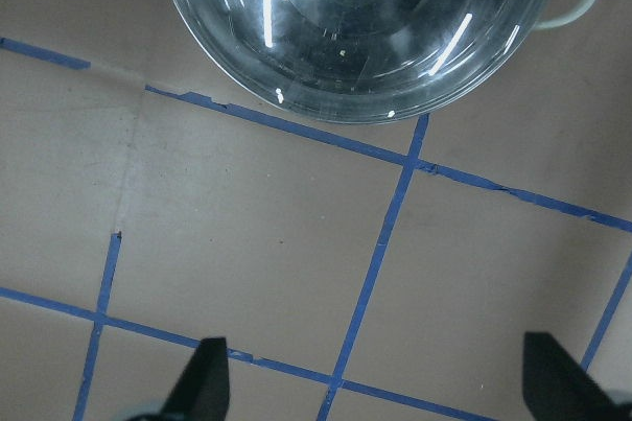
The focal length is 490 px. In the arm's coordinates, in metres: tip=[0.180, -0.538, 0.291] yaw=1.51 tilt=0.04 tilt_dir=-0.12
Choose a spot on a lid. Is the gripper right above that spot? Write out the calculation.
Lid: pixel (349, 21)
Going straight down, the gripper lands at: (350, 184)
Offset right in the picture ~ 0.000 m
Offset up in the picture ~ 0.141 m
Picture right, in the arm's axes = (cos(yaw), sin(yaw)) = (cos(1.51), sin(1.51)) = (0.061, 0.998)
Picture up, in the arm's axes = (-sin(yaw), cos(yaw)) = (-0.998, 0.061)
Move = offset right * picture right + offset up * picture up = 0.000 * (0.061, 0.998) + 0.141 * (-0.998, 0.061) = (-0.141, 0.009) m
Target = tip + move = (0.180, -0.538) + (-0.141, 0.009) = (0.039, -0.529) m
Length of the move = sqrt((-0.141)**2 + 0.009**2) = 0.141 m
Lined up (within 0.02 m)? 0.141 >= 0.02, so no
